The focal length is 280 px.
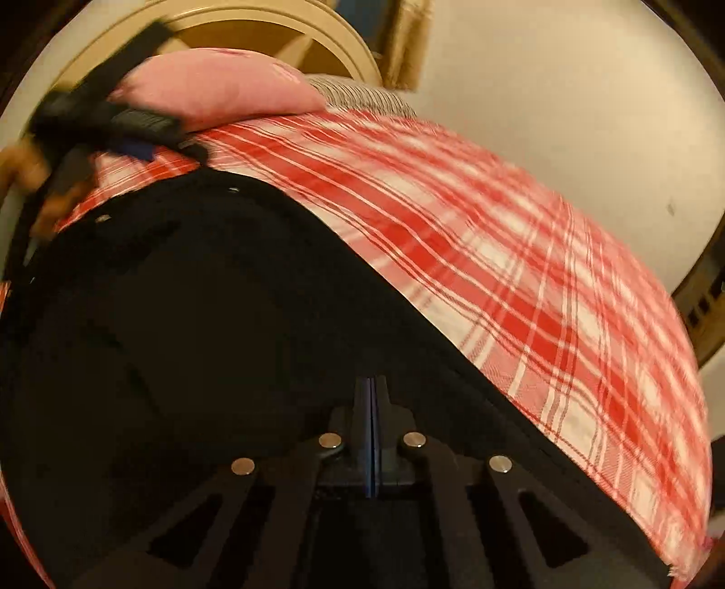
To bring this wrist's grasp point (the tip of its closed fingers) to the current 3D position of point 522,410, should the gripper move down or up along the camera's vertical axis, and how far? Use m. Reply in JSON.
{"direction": "down", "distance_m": 0.044}

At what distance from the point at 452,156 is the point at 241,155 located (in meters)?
0.495

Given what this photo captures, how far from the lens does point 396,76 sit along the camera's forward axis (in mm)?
1256

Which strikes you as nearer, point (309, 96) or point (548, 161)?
point (309, 96)

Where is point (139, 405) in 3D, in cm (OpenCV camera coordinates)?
(-14.1, 5.9, 12.5)

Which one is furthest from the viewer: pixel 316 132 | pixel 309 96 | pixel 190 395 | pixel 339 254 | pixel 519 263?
pixel 309 96

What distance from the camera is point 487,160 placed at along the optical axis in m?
0.701

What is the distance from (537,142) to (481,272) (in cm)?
181.9

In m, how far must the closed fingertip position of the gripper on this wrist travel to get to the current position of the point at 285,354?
0.073

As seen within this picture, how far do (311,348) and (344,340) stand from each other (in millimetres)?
24

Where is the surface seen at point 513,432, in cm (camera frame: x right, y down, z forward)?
(10.5, 8.5, 16.4)

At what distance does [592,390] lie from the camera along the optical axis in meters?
0.217

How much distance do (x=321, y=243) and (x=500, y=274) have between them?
215 millimetres

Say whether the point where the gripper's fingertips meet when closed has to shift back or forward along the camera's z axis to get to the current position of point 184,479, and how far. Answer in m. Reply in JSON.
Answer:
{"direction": "back", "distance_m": 0.021}

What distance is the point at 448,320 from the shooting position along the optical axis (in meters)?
0.240

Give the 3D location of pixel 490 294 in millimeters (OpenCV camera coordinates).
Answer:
(135, -18, 278)

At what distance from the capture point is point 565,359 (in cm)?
23.8

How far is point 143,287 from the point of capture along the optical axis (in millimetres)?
170

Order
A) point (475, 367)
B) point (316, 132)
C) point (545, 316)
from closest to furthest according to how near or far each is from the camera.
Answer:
point (475, 367), point (545, 316), point (316, 132)

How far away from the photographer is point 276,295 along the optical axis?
205 millimetres

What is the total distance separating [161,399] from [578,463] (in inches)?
12.62

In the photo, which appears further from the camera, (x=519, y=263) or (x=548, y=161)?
(x=548, y=161)

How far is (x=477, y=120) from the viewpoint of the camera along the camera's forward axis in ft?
4.612

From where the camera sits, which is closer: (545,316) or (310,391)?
(310,391)

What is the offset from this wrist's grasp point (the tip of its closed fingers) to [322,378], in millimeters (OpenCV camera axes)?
(-28, 7, 44)

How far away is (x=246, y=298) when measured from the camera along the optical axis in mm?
195

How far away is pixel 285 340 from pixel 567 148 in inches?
83.63
